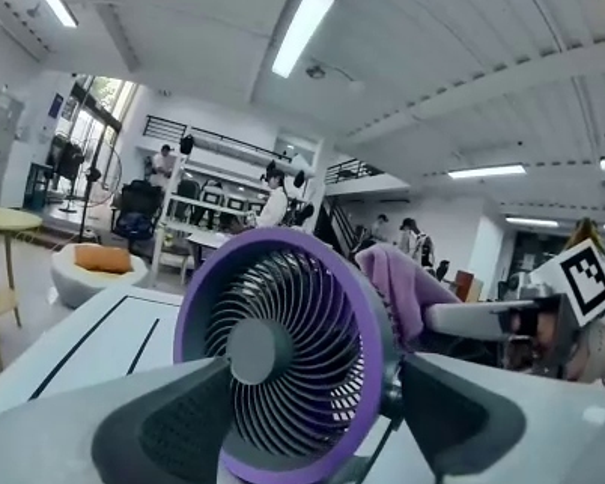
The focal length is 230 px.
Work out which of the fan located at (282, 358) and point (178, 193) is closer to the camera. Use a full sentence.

When the fan located at (282, 358) and point (178, 193) are compared by distance to the camera, the closer is the fan located at (282, 358).

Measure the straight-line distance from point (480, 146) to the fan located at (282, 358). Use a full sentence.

The straight-line distance between point (480, 146) and the fan located at (282, 358) is 3.95m.

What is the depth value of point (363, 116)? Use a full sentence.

The camera is separated from point (363, 116) by 3.11m.

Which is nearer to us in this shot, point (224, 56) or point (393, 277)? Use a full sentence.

Of point (224, 56) and point (393, 277), the camera is closer to point (393, 277).

